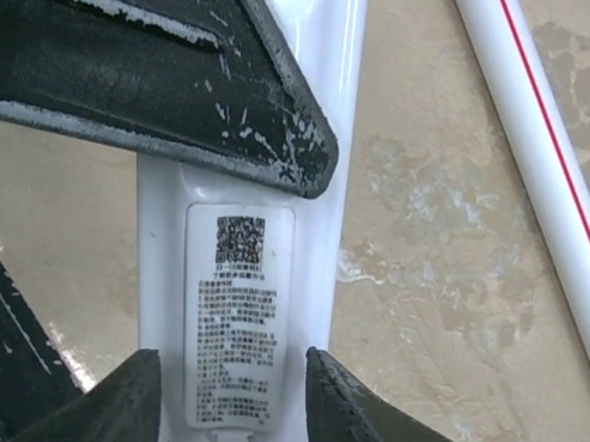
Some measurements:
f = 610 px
Prompt: Depth-wise, which is further back, the spot at (x=206, y=238) or the spot at (x=486, y=40)? Answer in a sentence.
Response: Given the spot at (x=206, y=238) and the spot at (x=486, y=40), the farther one from the lens is the spot at (x=486, y=40).

Prompt: Measure the spot at (x=61, y=96) to the spot at (x=251, y=59), straight line. Answer in a sentence.
Response: From the spot at (x=61, y=96) to the spot at (x=251, y=59) it is 0.036 m.

Prompt: What's the depth to the spot at (x=19, y=4)? Answer in a sentence.
Response: The spot at (x=19, y=4) is at a depth of 0.107 m.

